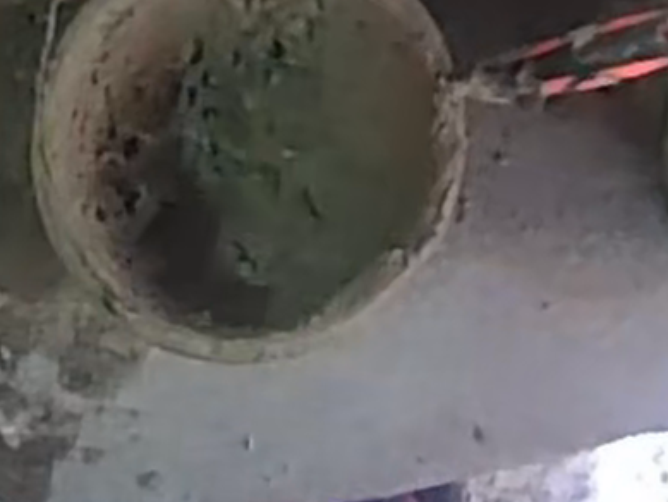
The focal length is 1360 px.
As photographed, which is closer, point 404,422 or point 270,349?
point 270,349

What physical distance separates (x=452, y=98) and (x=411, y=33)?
1.95 inches

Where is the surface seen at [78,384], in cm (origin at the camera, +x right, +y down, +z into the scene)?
(-18.1, 9.4, 94.8)

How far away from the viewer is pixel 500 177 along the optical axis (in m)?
1.006

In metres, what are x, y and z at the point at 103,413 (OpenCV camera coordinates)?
(-0.163, 0.116, 0.951)

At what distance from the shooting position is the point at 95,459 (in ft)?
3.116

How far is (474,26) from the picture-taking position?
105.7 cm

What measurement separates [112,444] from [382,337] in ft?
0.676

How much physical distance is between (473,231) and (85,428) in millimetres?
312

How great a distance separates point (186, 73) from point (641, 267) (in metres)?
0.355

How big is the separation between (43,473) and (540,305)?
378mm

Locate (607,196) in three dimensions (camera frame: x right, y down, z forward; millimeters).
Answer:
(192, -38, 1022)

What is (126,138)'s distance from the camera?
0.950 meters

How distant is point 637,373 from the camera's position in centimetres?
102.0

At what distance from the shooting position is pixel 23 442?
0.949 m

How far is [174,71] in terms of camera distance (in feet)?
3.137

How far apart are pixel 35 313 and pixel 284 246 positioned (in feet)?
0.618

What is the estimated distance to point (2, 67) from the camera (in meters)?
0.960

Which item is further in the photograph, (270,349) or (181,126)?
(181,126)

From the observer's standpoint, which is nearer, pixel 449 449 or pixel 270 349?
pixel 270 349

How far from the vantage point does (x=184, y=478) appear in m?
0.958
